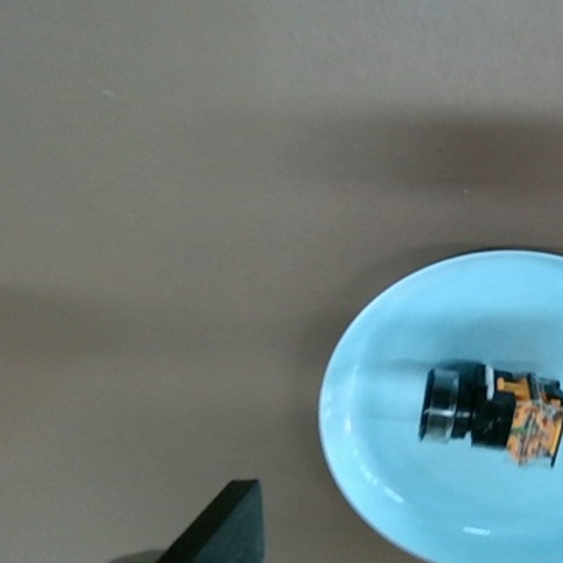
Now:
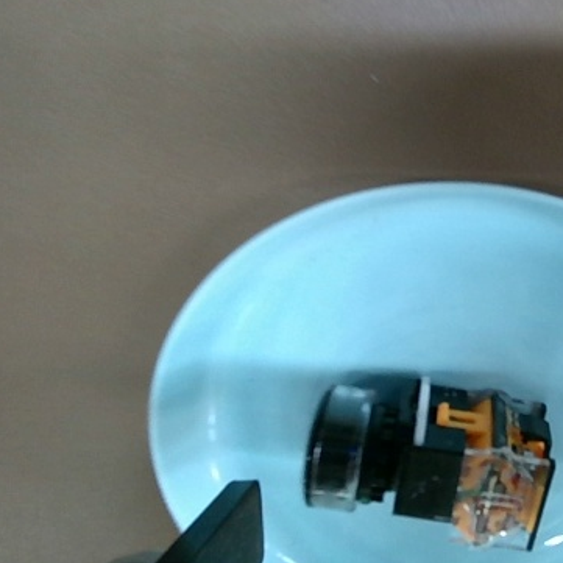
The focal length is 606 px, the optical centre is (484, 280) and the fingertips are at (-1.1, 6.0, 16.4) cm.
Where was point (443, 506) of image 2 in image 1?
[502, 437]
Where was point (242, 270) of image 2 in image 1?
[381, 303]
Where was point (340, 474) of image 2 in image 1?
[443, 421]
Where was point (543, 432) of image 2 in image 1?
[559, 394]
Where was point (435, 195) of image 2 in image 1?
[498, 257]
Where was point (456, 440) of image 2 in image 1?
[509, 399]
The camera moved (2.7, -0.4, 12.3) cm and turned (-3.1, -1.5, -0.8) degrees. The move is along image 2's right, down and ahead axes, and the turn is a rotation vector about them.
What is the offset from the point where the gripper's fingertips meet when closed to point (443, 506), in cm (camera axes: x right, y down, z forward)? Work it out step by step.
In image 1: (502, 437)
Lens distortion: small
Without the rotation = (502, 437) rotated by (3.1, 1.5, 0.8) degrees = (516, 403)
Shift in y = 403 - 506 = -103 px
Pixels from centre = 403 - 280 = 123 px
Depth = (focal length * move down - pixels from centre * move ahead) / shift = (606 * (-0.4) - 123 * 12.3) / (-103) = (-242.4 - 1512.9) / (-103) = -1755.3 / (-103) = 17.0 cm
Right of the camera = (x - centre x) * depth / focal length = (443 - 484) * 17.0 / 606 = -1.2 cm
Down from the camera = (y - centre y) * depth / focal length = (506 - 280) * 17.0 / 606 = 6.3 cm
Offset = (right, down, depth) - fingertips = (-1.2, 6.3, 17.0) - (-1.1, 6.0, 16.4) = (-0.1, 0.3, 0.6) cm
Between the fingers? maybe
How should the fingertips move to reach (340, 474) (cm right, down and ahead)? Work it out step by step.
In image 1: (443, 421)
Lens distortion: small
Without the rotation = (443, 421) rotated by (3.1, 1.5, 0.8) degrees = (458, 386)
Shift in x = 458 - 340 = 118 px
Pixels from centre = 458 - 484 = -26 px
Depth = (focal length * move right - pixels from centre * move ahead) / shift = (606 * 2.7 - (-26) * 12.3) / 118 = (1636.2 - (-319.8)) / 118 = 1956 / 118 = 16.6 cm
Right of the camera = (x - centre x) * depth / focal length = (340 - 484) * 16.6 / 606 = -3.9 cm
Down from the camera = (y - centre y) * depth / focal length = (474 - 280) * 16.6 / 606 = 5.3 cm
Offset = (right, down, depth) - fingertips = (-3.9, 5.3, 16.6) - (-1.1, 6.0, 16.4) = (-2.8, -0.7, 0.2) cm
Between the fingers? maybe
